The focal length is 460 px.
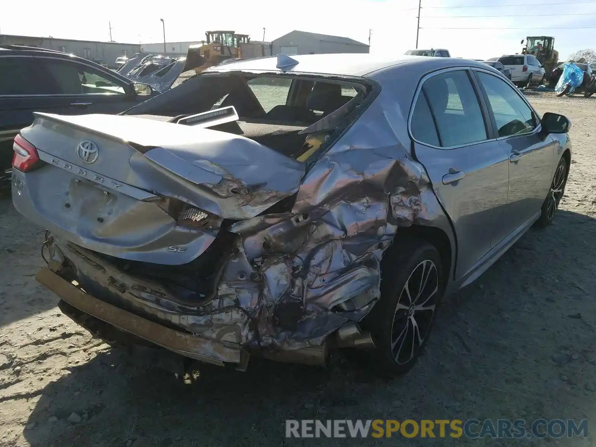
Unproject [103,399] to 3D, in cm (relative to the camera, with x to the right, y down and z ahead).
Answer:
(-105, 95, 250)

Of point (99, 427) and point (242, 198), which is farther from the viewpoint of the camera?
point (99, 427)

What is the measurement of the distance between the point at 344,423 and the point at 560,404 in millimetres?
1205

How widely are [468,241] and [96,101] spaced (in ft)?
16.6

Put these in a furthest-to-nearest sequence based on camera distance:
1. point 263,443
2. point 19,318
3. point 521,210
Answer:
1. point 521,210
2. point 19,318
3. point 263,443

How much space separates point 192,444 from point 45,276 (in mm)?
1147

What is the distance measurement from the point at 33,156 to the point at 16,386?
130 centimetres

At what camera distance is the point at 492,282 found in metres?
3.92

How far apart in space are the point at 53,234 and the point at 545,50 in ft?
120

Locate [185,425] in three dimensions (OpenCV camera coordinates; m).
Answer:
(-0.57, 1.01, 2.33)

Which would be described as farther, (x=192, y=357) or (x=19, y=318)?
(x=19, y=318)

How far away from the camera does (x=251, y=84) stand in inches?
140

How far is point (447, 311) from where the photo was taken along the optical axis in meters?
3.50

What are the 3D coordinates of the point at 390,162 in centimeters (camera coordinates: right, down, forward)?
(46, -30, 233)

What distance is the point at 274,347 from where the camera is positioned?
6.69 feet

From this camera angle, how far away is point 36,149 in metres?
2.29

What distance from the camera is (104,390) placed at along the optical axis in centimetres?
256

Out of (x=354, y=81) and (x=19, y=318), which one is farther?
(x=19, y=318)

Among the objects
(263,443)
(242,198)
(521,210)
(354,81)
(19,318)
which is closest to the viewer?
(242,198)

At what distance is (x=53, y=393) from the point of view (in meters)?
2.53

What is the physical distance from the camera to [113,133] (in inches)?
79.9

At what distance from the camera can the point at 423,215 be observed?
2488 millimetres

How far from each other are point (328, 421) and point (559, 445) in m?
1.13
